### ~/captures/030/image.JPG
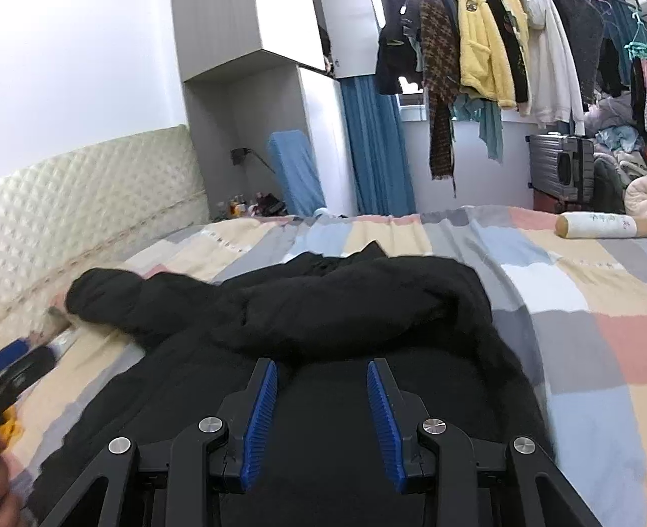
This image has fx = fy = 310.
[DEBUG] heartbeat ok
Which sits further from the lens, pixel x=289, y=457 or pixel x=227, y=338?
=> pixel x=227, y=338
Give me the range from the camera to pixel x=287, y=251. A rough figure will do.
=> ~33 in
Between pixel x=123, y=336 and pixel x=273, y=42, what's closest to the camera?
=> pixel x=123, y=336
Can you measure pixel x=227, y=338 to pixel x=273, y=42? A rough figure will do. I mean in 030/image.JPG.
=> ~50 in
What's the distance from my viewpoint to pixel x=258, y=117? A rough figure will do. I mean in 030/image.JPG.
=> ~60 in
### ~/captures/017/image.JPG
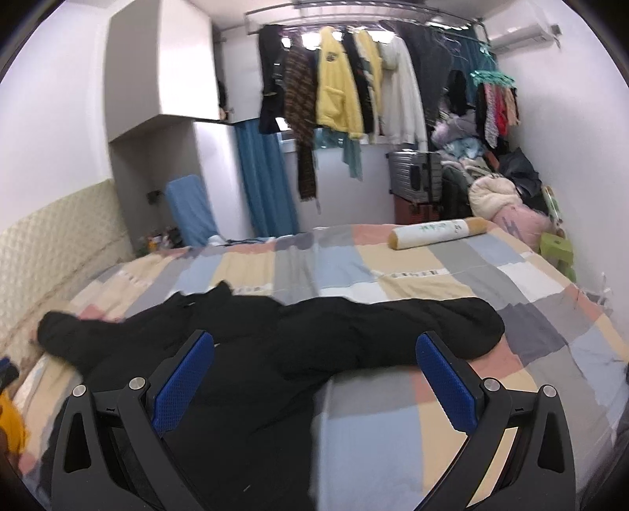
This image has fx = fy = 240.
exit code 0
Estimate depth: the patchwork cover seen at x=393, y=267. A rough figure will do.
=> ~26 in
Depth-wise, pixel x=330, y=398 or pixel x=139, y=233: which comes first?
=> pixel x=330, y=398
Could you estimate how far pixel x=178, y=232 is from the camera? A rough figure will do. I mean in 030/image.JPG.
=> ~39 in
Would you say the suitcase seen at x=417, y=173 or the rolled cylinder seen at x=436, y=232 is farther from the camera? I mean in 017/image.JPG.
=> the suitcase
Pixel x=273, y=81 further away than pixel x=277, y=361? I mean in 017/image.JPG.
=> yes
